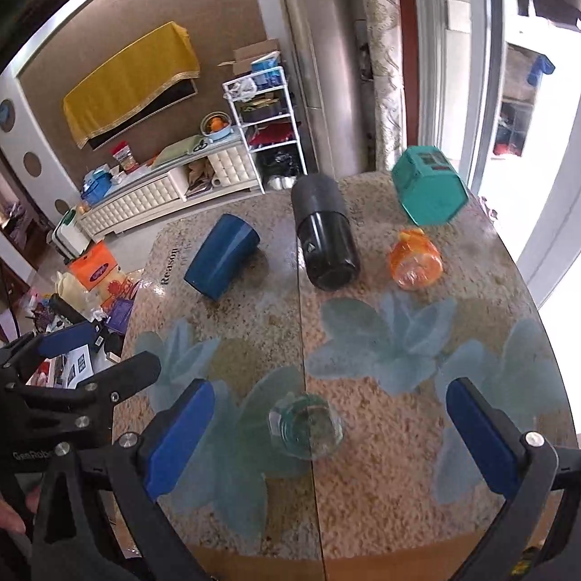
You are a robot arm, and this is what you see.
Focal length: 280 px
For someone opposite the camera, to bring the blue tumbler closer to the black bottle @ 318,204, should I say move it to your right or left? left
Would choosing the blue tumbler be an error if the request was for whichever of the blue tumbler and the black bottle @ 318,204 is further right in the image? yes
